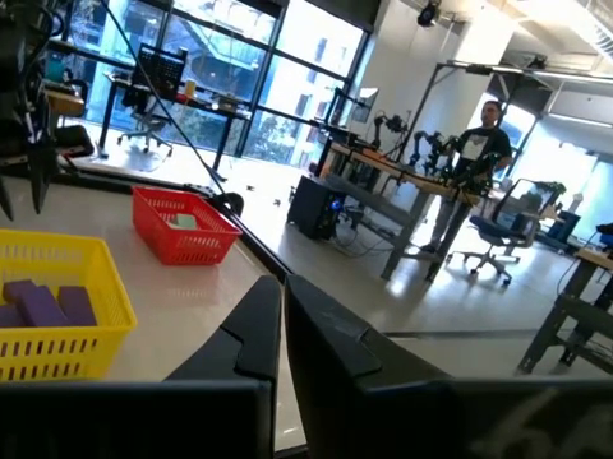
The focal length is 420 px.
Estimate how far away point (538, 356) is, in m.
2.50
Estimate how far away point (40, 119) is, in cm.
49.8
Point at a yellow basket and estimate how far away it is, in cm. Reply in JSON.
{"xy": [58, 352], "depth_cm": 28.9}
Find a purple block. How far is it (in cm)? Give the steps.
Location: (38, 307)
Opposite edges: (26, 321), (56, 302)
Apparent size = √((56 − 26)² + (321 − 302)²) = 36 px
Actual size ≈ 2.6 cm
Distance = focal length × actual size ÷ apparent size = 420 × 2.6 ÷ 36 = 30.3 cm
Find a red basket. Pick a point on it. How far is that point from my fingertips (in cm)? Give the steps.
Where the fingertips would meet: at (290, 298), depth ≈ 10.9 cm
Red basket: at (180, 246), depth ≈ 52.3 cm
Forward = object depth − fingertip depth = 52.3 − 10.9 = 41.4 cm
Right of the fingertips ≈ -9.7 cm
Down from the fingertips ≈ 0.6 cm
Straight-line distance = √(forward² + right² + down²) = √(41.4² + (-9.7)² + 0.6²) = 42.5 cm
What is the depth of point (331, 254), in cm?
345.5
